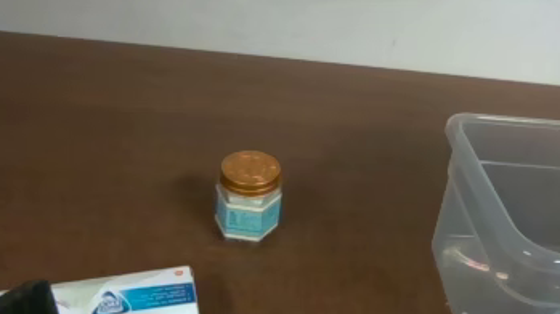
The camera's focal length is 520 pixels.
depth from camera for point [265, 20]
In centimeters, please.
60.6 cm

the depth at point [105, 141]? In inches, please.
17.7 in

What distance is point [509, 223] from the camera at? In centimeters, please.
24.3 cm

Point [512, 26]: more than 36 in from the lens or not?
no

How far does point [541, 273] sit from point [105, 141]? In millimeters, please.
349 mm

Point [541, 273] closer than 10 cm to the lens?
no

